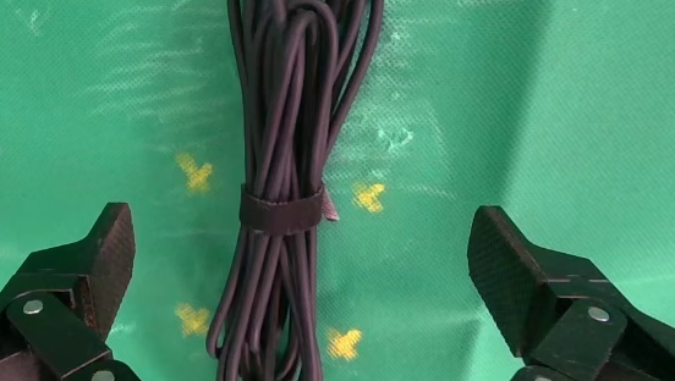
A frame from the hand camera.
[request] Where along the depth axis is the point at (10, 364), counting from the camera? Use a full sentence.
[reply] The point at (10, 364) is at a depth of 9.4 centimetres.
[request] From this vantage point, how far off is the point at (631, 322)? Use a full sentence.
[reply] The distance between the lens and the point at (631, 322) is 11.3 centimetres.
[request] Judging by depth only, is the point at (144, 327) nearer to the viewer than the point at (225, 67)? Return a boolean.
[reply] false
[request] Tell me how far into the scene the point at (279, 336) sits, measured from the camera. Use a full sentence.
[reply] The point at (279, 336) lies at roughly 19.6 centimetres from the camera.
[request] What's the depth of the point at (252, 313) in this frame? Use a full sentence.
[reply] The point at (252, 313) appears at a camera distance of 18.2 centimetres.
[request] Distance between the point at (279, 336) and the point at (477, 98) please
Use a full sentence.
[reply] Measured in 3D, the distance from the point at (279, 336) to the point at (477, 98) is 11.0 centimetres.
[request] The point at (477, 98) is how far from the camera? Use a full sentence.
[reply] The estimated depth of the point at (477, 98) from the camera is 18.7 centimetres.
